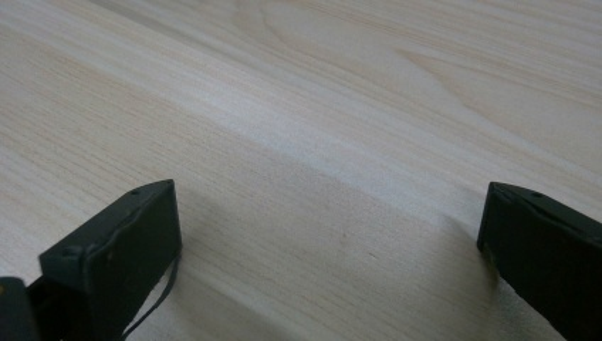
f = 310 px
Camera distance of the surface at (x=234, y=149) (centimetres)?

11.3

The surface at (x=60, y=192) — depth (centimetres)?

10.6

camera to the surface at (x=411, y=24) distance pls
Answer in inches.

5.6

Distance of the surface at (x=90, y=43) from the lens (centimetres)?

13.8

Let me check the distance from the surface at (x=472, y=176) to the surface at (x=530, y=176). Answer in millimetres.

21

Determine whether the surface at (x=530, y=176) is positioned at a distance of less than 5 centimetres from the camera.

No.

